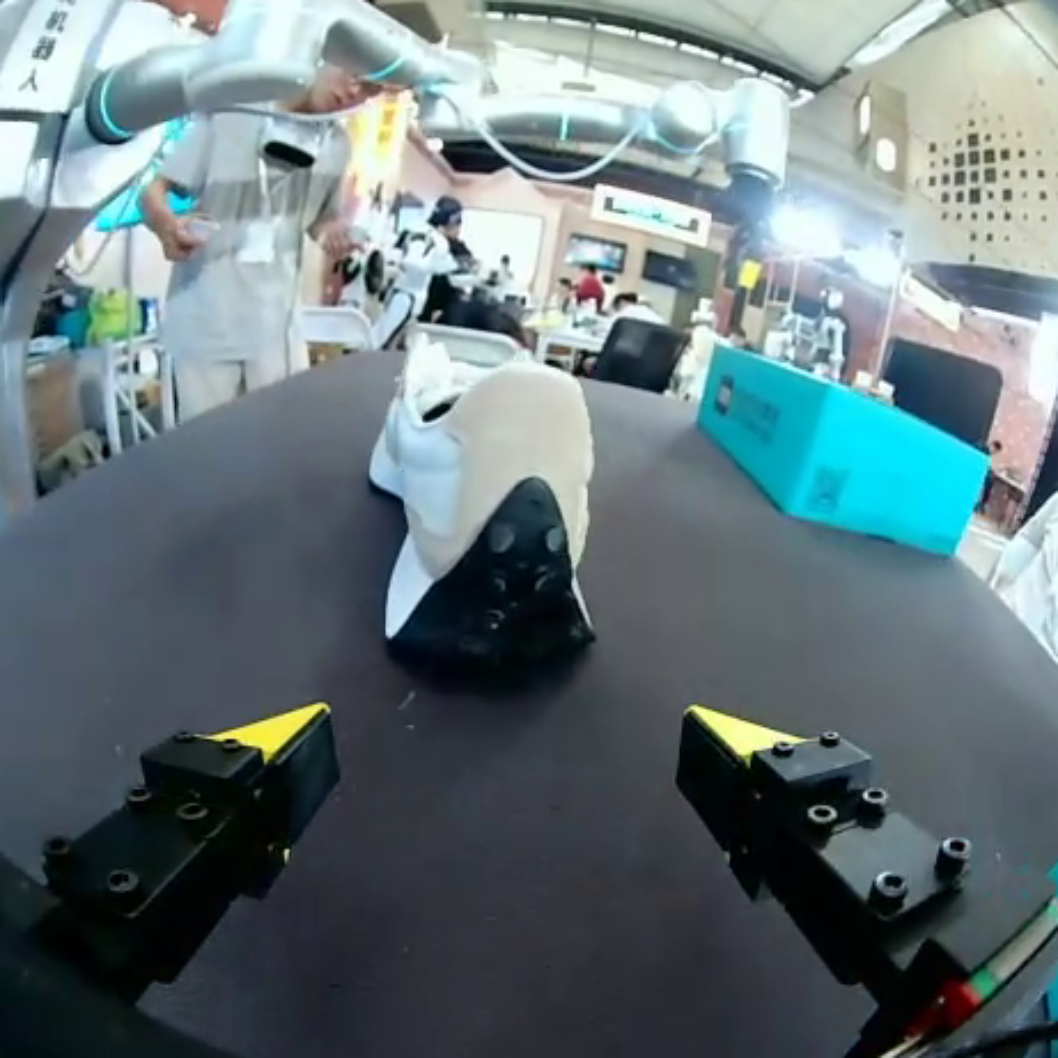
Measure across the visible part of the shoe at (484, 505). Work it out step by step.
True size ≈ 7.1 cm
Endpoints: (405, 506), (586, 504)
Apparent size = √((586 − 405)² + (506 − 504)²) = 181 px
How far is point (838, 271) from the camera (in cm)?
444.6
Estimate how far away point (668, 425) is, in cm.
68.5
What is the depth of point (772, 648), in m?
0.238
